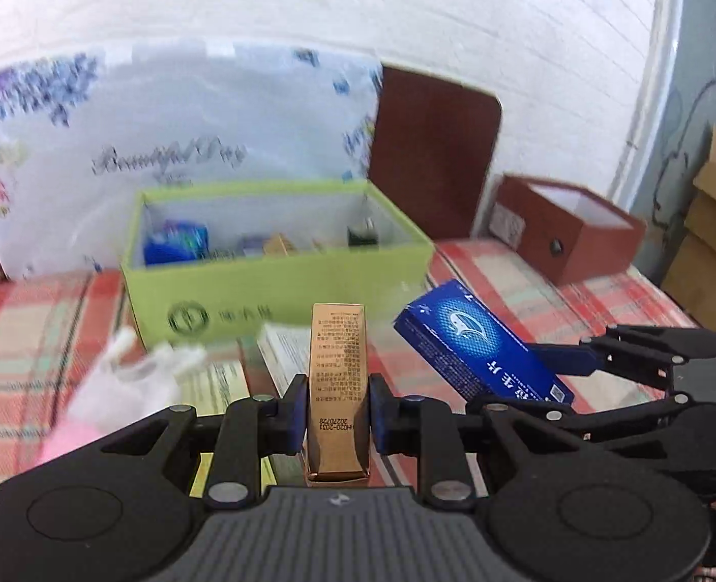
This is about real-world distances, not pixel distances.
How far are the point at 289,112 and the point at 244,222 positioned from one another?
14.0 cm

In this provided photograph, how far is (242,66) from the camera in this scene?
33.1cm

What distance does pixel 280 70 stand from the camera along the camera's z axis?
0.350 meters

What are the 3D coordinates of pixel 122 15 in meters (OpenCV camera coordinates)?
(-0.239, -0.287, 0.255)

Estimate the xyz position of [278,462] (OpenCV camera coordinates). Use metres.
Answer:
(-0.051, 0.114, 0.228)

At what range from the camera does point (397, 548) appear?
0.158ft

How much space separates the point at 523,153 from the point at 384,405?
620 mm

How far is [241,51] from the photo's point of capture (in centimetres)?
32.3

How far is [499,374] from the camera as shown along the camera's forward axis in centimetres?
18.6

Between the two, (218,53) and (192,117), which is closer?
(218,53)

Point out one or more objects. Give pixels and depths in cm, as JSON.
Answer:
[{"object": "green box", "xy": [273, 271], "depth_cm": 30.4}, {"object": "white glove", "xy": [141, 373], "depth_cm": 26.1}, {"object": "slim copper carton", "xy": [337, 383], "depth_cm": 14.0}]

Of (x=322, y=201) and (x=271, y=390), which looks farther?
(x=322, y=201)

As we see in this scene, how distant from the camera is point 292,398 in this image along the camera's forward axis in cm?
12.1

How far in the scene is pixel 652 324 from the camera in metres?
0.513

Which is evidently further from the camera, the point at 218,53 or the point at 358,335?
the point at 218,53

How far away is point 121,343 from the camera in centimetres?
25.3

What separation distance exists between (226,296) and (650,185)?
1153mm

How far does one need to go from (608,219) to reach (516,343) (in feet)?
2.105
